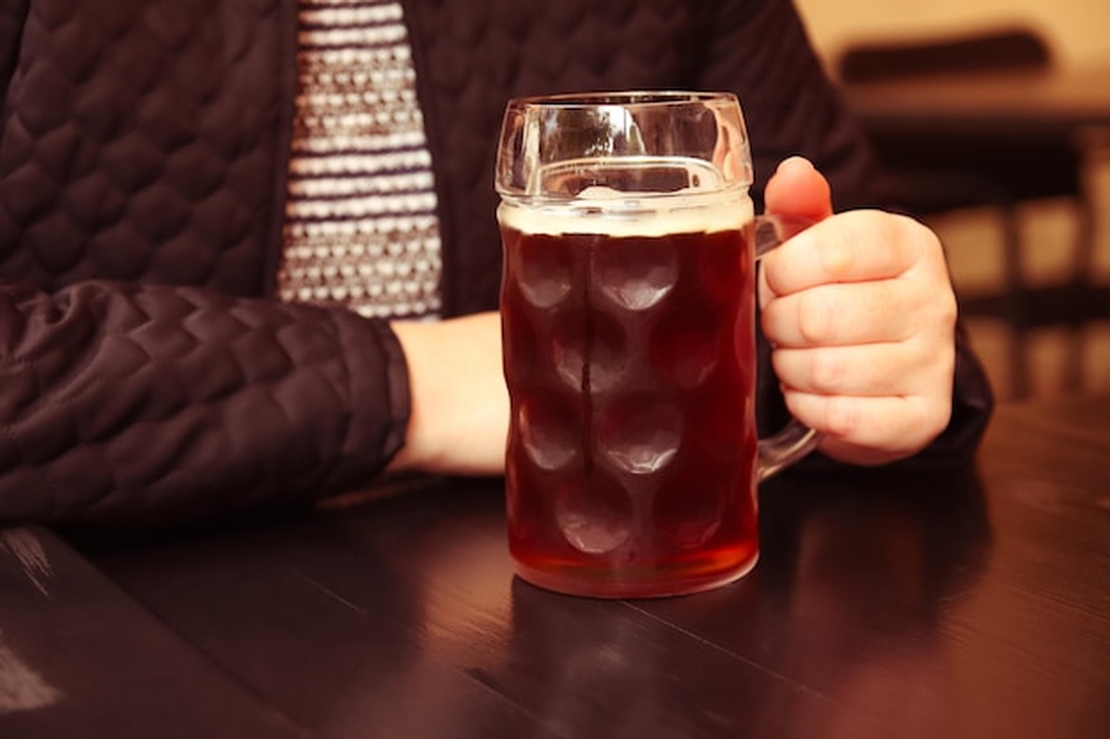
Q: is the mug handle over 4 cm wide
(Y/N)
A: N
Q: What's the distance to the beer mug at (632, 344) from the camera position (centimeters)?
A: 75.4 cm
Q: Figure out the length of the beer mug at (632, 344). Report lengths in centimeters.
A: 15.4 cm
